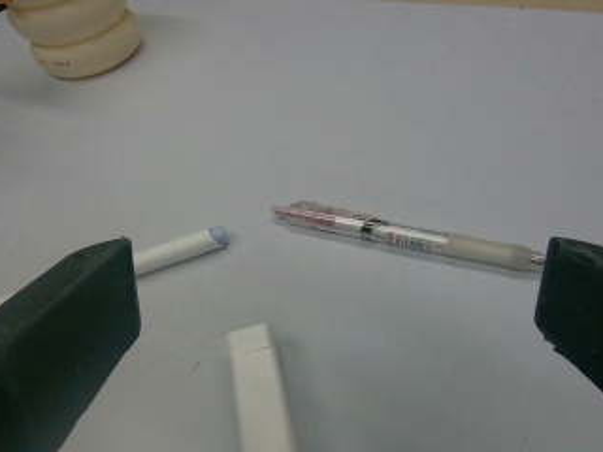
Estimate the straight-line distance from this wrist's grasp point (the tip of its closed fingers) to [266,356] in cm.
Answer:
7.3

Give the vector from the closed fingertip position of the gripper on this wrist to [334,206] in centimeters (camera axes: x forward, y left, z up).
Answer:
(12.6, -1.2, 1.8)

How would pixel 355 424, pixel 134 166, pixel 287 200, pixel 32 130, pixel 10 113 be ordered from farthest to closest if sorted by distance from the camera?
pixel 10 113, pixel 32 130, pixel 134 166, pixel 287 200, pixel 355 424

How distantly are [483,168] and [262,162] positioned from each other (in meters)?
0.136

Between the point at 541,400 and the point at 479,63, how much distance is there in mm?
248

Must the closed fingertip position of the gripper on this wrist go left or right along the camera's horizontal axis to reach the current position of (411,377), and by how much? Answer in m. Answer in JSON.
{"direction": "right", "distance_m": 0.039}

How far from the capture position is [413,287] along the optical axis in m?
0.198

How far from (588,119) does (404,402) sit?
217mm

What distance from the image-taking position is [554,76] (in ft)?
0.950

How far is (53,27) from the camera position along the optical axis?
1.104 feet

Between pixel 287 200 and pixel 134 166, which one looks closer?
pixel 287 200

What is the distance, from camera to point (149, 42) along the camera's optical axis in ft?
1.360

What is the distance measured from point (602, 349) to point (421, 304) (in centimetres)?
12.0

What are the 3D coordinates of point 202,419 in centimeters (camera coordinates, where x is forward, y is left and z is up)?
(17.2, 4.2, -8.2)

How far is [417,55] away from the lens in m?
0.329

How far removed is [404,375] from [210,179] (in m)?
0.168

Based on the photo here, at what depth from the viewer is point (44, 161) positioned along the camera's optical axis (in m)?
0.306

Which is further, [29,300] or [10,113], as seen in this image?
[10,113]

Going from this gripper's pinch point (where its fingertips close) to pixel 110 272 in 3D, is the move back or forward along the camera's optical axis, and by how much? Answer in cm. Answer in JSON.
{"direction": "back", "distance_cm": 3.6}

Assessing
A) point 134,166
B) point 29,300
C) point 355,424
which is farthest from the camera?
point 134,166

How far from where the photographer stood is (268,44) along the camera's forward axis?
376mm

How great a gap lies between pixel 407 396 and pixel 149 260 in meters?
0.146

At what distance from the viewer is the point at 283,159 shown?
27.1 cm

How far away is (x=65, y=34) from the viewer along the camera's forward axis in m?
0.343

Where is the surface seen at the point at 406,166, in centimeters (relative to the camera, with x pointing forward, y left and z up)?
(25.1, -6.4, 3.6)

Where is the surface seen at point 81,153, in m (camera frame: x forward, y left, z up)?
(0.305, 0.165, 0.055)

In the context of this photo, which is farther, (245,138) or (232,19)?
(232,19)
